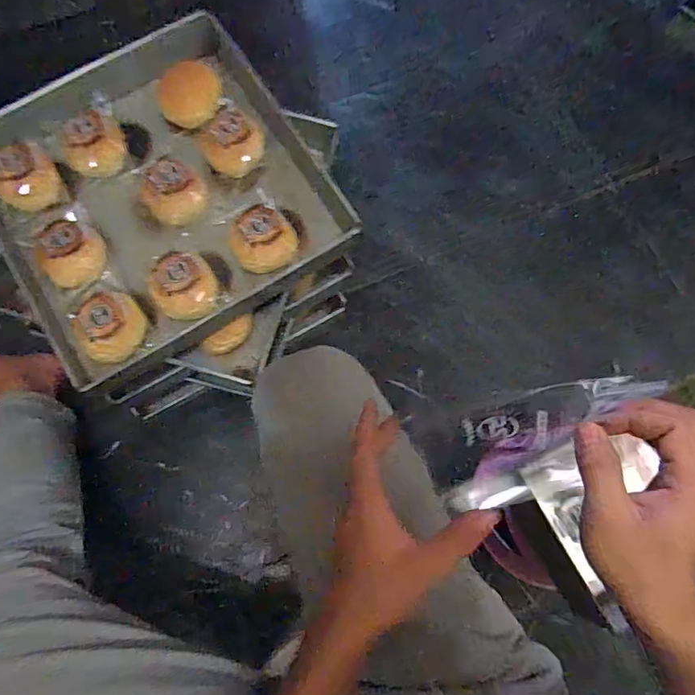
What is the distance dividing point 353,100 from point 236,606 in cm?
97.8

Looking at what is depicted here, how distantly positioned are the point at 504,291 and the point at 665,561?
66.1cm

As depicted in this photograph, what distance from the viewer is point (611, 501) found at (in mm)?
319

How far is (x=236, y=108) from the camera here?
67.6cm

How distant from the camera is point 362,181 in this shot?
99.4cm

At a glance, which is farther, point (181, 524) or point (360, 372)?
point (181, 524)

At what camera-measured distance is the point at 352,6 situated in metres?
1.097

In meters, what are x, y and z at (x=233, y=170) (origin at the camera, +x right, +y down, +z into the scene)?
(-0.164, -0.246, 0.684)

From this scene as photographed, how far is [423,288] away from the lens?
0.962 meters

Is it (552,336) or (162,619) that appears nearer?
(162,619)

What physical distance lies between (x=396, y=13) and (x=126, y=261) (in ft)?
2.588

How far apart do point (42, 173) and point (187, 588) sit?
662 mm

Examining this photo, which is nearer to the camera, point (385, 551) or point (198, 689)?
point (385, 551)

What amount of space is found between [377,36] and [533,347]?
2.317ft

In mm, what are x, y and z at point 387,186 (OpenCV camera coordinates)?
(71, -312, 987)

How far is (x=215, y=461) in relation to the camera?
32.64 inches

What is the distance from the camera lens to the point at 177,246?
0.641 meters

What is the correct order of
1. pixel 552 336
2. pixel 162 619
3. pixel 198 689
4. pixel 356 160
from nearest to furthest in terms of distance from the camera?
pixel 198 689, pixel 162 619, pixel 552 336, pixel 356 160

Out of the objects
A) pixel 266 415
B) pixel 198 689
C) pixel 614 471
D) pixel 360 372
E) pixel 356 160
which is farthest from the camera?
pixel 356 160

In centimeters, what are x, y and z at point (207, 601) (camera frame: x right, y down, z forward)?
(-23.4, 41.9, 74.0)

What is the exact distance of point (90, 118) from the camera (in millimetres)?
650

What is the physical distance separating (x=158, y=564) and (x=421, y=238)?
0.760 metres

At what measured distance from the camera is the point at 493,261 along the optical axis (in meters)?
0.933
